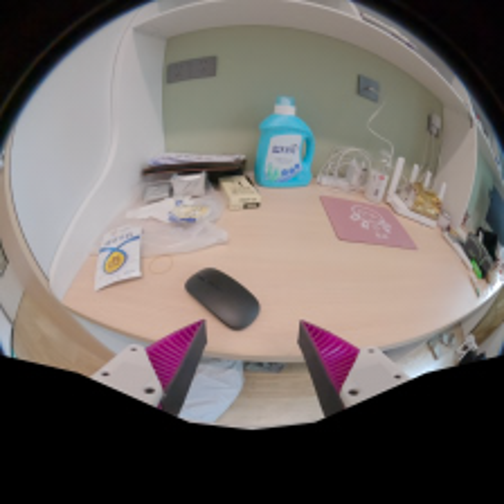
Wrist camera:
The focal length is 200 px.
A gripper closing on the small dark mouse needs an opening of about 5.4 cm.
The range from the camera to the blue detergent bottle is 50.2 cm.
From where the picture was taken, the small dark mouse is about 24.5 cm away.
